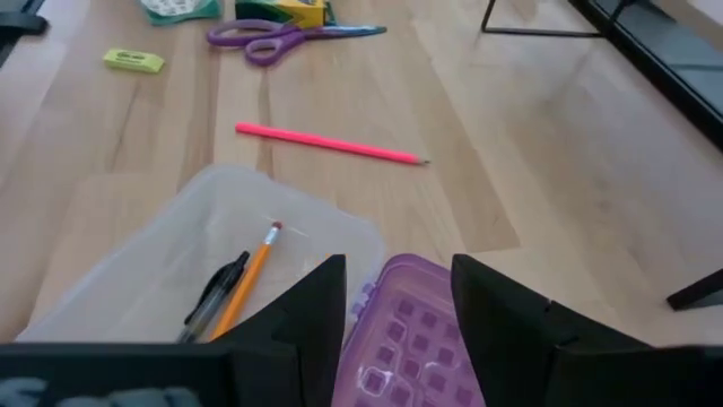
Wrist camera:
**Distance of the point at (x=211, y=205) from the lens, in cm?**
Approximately 26 centimeters.

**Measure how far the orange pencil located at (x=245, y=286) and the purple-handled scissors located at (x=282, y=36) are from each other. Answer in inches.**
Approximately 11 inches.

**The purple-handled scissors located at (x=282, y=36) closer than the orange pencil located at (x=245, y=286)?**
No.

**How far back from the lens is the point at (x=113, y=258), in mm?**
Approximately 200 millimeters.

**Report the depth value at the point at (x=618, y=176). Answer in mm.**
Approximately 351 millimeters.

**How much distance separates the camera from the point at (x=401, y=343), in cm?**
Approximately 22 centimeters.

